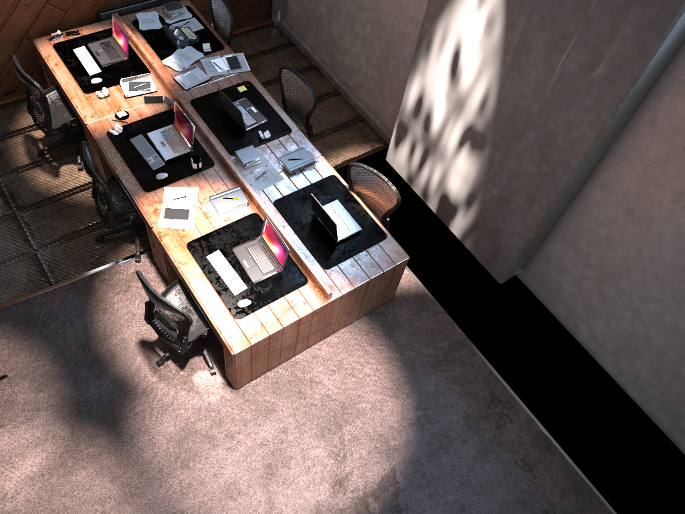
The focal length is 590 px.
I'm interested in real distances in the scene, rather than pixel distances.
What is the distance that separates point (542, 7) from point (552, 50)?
11.9 inches

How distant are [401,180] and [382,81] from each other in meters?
1.11

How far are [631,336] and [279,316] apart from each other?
307cm

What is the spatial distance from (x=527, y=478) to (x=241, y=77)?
15.4ft

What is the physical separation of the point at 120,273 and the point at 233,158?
4.94 ft

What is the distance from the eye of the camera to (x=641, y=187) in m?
4.47

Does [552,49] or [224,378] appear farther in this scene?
[224,378]

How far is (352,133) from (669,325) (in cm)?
388

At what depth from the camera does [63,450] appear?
4.61 metres

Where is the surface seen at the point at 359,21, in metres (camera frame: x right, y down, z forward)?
(0.19, -2.57, 6.48)

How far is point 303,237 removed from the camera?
5119mm

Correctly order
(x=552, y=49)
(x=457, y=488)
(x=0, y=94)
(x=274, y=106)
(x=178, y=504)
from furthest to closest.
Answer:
(x=0, y=94)
(x=274, y=106)
(x=457, y=488)
(x=178, y=504)
(x=552, y=49)

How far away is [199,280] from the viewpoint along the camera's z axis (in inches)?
187

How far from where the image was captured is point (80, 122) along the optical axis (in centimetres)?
608

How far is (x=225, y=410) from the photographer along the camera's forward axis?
4.94 metres

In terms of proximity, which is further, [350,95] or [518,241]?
[350,95]

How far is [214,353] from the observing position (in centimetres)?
521

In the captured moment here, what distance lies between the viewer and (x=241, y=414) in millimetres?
4936

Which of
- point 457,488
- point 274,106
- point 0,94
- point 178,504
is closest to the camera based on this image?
point 178,504

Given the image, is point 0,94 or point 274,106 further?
point 0,94

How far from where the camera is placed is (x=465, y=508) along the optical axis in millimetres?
4753

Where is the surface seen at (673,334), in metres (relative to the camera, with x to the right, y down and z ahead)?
(2.68, 0.63, 4.81)

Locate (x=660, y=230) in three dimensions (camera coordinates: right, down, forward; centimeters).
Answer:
(241, -20, 450)
